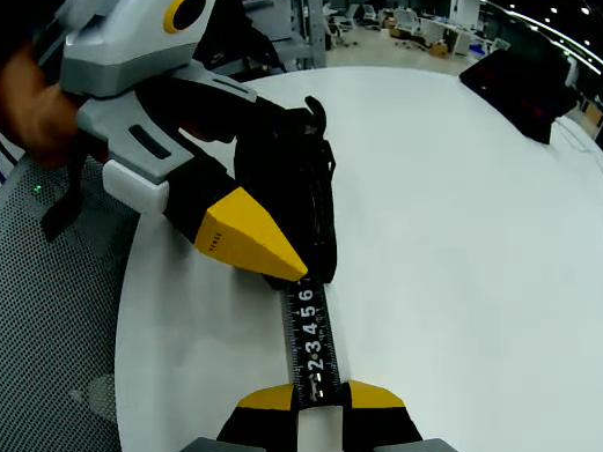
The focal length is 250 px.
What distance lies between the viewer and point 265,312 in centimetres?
14.6

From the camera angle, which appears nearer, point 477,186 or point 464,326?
point 464,326

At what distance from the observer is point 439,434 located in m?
0.08

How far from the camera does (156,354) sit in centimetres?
13.4

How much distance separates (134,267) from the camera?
18.4 centimetres

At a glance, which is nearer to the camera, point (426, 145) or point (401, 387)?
point (401, 387)

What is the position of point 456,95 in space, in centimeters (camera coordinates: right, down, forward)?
(24.6, -23.0, 30.5)

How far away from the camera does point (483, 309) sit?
12.2 centimetres

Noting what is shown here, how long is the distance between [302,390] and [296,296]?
0.161 feet

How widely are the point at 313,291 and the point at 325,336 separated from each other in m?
0.03

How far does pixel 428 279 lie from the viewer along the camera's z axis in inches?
5.55

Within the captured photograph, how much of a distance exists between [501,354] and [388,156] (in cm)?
18.7

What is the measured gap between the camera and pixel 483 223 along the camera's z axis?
0.518ft

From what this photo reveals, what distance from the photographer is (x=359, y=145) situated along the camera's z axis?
226 millimetres

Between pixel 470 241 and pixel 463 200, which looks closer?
pixel 470 241

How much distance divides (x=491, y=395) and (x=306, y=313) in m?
0.13

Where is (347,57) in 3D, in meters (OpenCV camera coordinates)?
(0.492, -2.053, 2.394)

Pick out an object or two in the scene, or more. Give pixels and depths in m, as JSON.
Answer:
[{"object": "black tape measure", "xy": [311, 335], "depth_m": 0.110}]
